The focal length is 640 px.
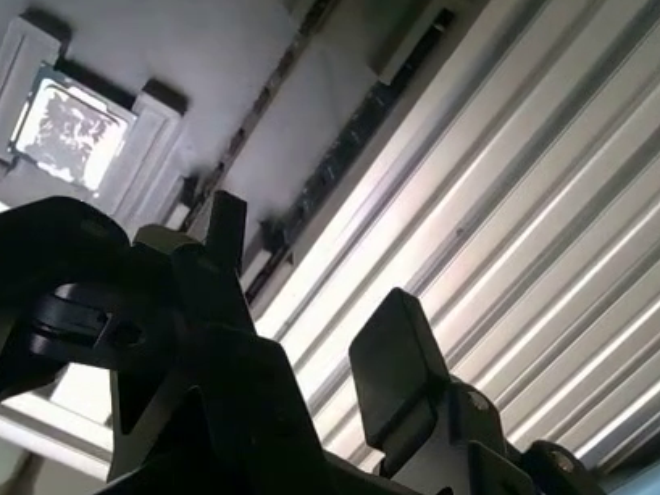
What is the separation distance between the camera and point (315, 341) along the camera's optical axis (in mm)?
300

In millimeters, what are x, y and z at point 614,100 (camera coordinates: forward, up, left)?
(262, 57, -111)

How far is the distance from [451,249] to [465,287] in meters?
0.022

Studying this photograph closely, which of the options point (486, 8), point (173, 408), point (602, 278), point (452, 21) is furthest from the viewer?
point (602, 278)

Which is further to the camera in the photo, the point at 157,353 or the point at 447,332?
the point at 447,332

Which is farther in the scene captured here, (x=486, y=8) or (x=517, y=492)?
(x=486, y=8)

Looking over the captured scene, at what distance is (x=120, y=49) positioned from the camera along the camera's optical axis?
0.229m

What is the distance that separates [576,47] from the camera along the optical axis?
0.251 meters

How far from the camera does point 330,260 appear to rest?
0.283 meters

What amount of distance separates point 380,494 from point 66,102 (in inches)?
7.56

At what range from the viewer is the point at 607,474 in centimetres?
35.3

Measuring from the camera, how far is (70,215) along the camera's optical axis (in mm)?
104

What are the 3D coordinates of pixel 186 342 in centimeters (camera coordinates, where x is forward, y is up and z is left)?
(9.3, -1.4, 2.1)

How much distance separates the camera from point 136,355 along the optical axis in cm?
10.2

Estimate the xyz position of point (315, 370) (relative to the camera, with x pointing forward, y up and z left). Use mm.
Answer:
(308, -60, 7)

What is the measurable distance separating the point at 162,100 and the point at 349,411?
0.178 meters

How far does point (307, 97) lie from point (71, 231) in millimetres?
154

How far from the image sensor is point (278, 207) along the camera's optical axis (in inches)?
10.23

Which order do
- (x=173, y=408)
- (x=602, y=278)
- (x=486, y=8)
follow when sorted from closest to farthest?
(x=173, y=408), (x=486, y=8), (x=602, y=278)

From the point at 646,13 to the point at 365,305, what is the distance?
0.158m

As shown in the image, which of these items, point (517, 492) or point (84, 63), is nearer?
point (517, 492)

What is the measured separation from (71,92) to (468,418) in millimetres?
183

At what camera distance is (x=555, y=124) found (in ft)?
0.866
